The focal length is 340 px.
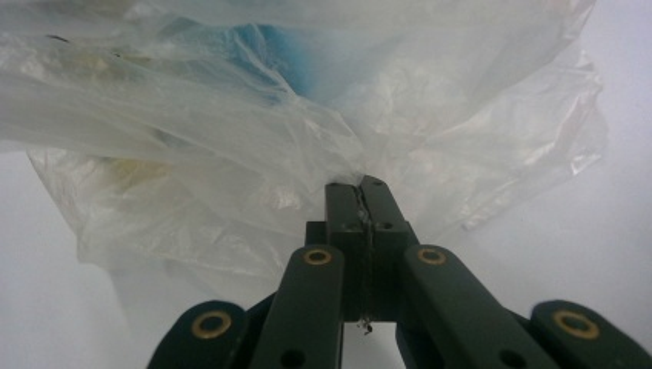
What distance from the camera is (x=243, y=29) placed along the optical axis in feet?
0.56

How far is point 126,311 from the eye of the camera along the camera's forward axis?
0.12 metres

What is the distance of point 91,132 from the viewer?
0.17 meters

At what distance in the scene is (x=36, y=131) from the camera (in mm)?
167

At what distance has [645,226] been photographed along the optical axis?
121mm

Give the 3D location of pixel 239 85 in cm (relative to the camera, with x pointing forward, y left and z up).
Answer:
(16.5, 4.3, 4.9)

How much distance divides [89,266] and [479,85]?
0.19m

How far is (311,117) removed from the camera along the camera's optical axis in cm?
15.3

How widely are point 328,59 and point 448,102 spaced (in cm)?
6.2

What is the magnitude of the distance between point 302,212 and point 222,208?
35 millimetres

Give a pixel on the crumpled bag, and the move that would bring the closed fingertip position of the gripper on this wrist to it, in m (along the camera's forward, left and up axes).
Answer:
(254, 139), offset (0.044, 0.042, 0.028)

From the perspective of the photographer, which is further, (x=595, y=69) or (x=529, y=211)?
(x=595, y=69)

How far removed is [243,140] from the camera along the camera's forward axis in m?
0.16

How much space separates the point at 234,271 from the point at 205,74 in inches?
4.04

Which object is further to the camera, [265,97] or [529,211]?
[265,97]

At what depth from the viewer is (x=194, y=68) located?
0.17 metres

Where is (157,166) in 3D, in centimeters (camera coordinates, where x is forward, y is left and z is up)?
(16.1, 8.1, 0.8)

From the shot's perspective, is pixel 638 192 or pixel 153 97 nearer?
pixel 638 192
